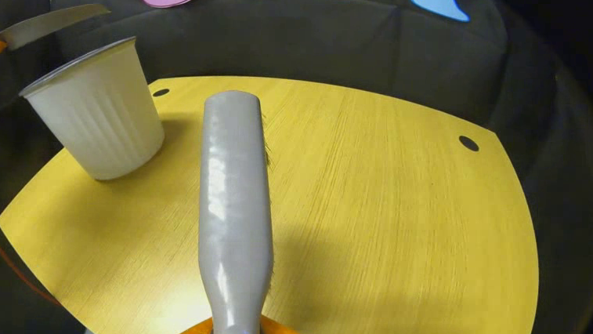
From where the picture was taken, the grey broom @ <234, 203> is about 10 cm away.
The camera depth at the spot at pixel <56, 288> is 17 cm.
In camera coordinates, the spot at pixel <200, 314> has a depth of 18 cm.
Depth-wise, of the spot at pixel <115, 244> and the spot at pixel <244, 225>, the nearer is the spot at pixel <244, 225>.
From the camera's viewpoint, the farther of the ribbed white bin @ <98, 117> and the spot at pixel <236, 282> is the ribbed white bin @ <98, 117>.
